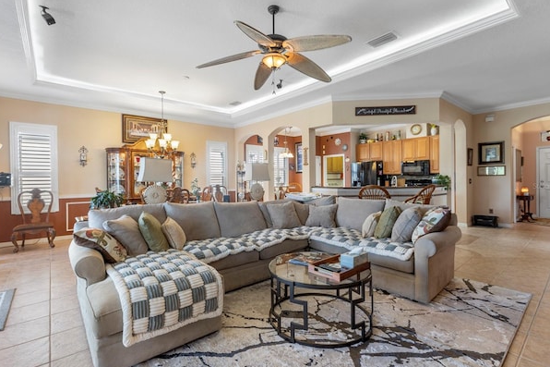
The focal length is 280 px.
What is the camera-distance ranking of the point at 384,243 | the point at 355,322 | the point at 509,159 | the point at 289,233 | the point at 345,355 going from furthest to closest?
the point at 509,159, the point at 289,233, the point at 384,243, the point at 355,322, the point at 345,355

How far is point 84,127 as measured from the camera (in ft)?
19.2

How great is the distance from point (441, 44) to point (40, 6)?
4388mm

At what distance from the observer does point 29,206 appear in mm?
5021

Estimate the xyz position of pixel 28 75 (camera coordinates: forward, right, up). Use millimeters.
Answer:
(4221, -3711, 1622)

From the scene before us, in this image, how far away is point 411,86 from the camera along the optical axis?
4.96 m

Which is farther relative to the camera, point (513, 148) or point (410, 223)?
point (513, 148)

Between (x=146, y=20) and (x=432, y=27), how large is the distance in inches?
127

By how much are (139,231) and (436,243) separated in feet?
9.17

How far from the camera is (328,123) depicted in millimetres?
5638

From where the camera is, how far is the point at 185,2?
2766 mm

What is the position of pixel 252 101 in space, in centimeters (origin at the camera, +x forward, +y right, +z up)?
(641, -51, 185)

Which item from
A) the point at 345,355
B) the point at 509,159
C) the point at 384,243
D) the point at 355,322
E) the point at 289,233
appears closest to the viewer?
the point at 345,355

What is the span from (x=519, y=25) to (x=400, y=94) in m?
2.30

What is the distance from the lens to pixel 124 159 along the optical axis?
608 cm

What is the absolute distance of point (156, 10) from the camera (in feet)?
9.50

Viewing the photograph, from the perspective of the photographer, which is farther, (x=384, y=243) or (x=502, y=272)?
(x=502, y=272)

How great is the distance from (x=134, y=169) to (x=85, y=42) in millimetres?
3029

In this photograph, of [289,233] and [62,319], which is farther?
[289,233]

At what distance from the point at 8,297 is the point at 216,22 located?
3.59 meters

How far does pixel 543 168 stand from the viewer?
805cm

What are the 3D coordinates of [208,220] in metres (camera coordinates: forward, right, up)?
(3.49, -0.83, -0.46)

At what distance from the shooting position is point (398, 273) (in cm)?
284
